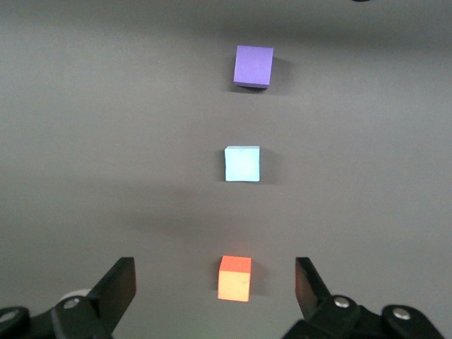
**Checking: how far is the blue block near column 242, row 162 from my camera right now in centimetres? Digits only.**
49.4

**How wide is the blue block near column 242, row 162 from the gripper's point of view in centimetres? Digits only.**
6.2

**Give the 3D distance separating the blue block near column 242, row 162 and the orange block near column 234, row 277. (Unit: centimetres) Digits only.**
23.0

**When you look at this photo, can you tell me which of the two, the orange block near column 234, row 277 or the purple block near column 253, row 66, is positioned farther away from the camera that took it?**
orange block

